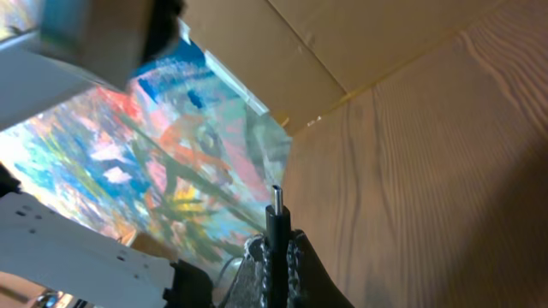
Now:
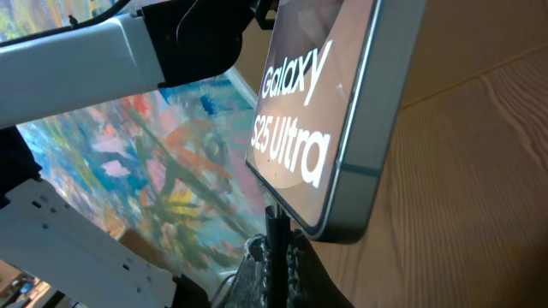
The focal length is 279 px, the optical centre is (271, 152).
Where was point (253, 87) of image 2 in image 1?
[237, 75]
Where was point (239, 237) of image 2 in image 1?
[247, 226]
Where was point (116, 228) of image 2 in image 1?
[127, 233]
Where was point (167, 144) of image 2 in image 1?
[162, 143]
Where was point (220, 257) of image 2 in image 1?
[232, 248]
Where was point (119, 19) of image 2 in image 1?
moved
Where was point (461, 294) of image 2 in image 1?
[449, 242]
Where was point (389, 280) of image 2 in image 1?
[382, 240]
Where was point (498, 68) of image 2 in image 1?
[476, 19]
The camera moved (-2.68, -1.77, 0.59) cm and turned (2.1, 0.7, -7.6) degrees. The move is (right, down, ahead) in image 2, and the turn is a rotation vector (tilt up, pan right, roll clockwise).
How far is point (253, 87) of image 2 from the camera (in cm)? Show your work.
Same point in image 1: (237, 75)
Lens distortion: small
With the camera's turn undone = (237, 75) rotated by (-2.1, -0.7, 7.6) degrees = (244, 82)
Shift in x = 244 - 253 = -9 px, too small to triangulate
Depth ≈ 75.3 cm
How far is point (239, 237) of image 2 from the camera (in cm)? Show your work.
Same point in image 1: (247, 226)
Lens distortion: small
With the camera's turn undone = (247, 226) rotated by (-2.1, -0.7, 7.6) degrees = (233, 233)
Shift in x = 233 - 239 = -6 px, too small to triangulate
Depth ≈ 121.0 cm
